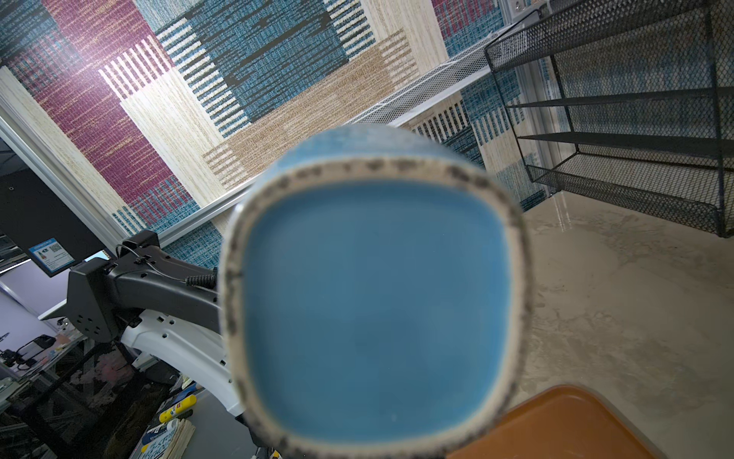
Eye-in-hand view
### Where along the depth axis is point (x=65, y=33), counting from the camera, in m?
It's roughly 0.493 m from the lens.

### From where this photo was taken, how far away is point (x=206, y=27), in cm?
Somewhere near 51.9 cm.

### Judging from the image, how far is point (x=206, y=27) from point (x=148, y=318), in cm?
Somewhere around 52.1 cm.

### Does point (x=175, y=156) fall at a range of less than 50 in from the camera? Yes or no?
yes

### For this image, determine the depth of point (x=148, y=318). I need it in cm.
It's 35.5 cm away.

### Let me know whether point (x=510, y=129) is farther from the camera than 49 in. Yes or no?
no

